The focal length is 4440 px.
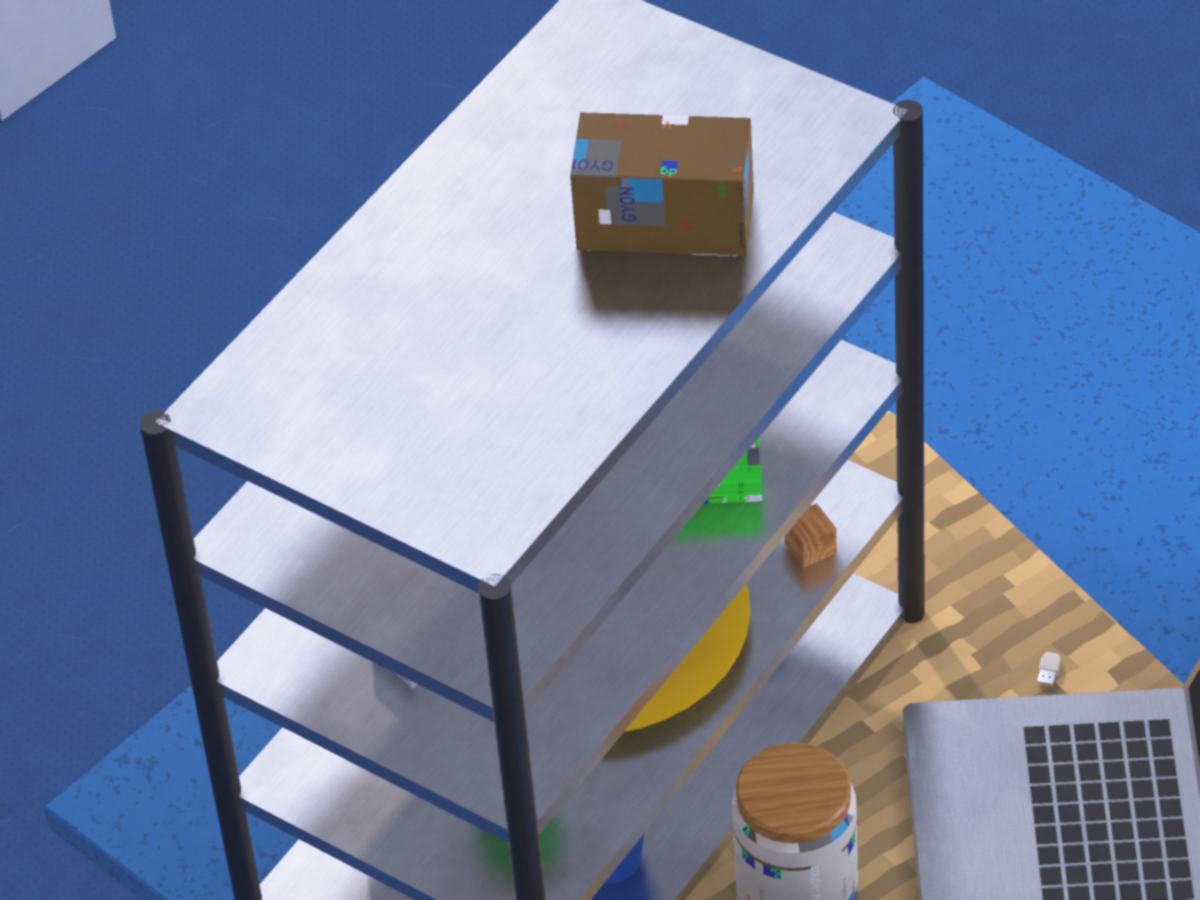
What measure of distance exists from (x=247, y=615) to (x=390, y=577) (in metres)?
1.657

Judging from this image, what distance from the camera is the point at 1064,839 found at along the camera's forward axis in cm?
331.6

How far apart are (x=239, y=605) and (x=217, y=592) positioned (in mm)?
31

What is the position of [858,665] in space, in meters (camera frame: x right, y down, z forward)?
(0.200, 0.167, 3.435)

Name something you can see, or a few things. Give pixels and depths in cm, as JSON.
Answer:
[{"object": "jar", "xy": [795, 826], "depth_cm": 316.7}, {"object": "block", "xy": [812, 537], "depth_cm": 331.2}]

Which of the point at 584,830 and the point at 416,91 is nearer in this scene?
the point at 584,830

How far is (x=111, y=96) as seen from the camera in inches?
203.82

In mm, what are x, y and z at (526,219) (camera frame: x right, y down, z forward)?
(-50, -157, 3031)

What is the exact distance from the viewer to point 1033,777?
335.6 cm

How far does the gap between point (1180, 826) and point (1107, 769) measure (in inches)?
2.95

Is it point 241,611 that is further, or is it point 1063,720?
point 241,611

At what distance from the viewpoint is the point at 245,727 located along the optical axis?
3449mm

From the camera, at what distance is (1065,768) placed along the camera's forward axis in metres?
3.360

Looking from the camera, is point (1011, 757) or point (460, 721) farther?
point (1011, 757)

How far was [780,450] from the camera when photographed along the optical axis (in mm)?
3233

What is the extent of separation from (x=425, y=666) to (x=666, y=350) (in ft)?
0.864

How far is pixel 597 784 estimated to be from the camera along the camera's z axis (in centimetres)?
320.5

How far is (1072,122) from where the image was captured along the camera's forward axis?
16.593ft
